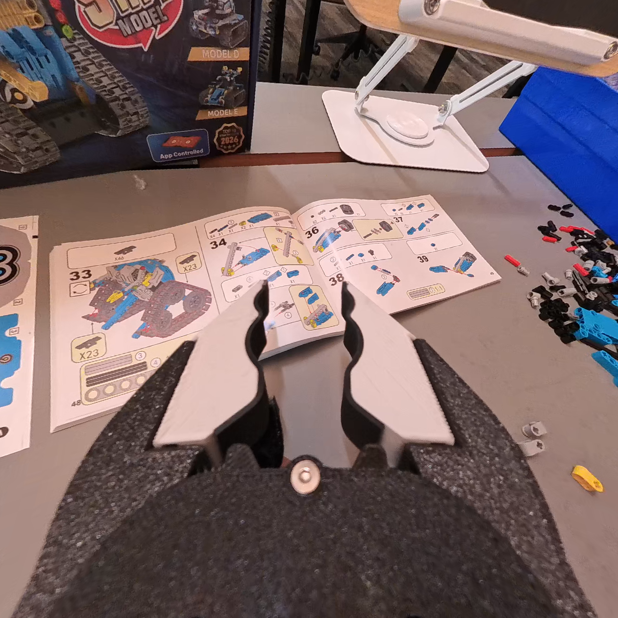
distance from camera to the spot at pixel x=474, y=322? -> 9.2 inches.
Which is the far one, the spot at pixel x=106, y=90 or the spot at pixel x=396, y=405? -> The spot at pixel x=106, y=90.
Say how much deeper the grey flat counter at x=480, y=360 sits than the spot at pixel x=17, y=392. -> 2.8 inches.
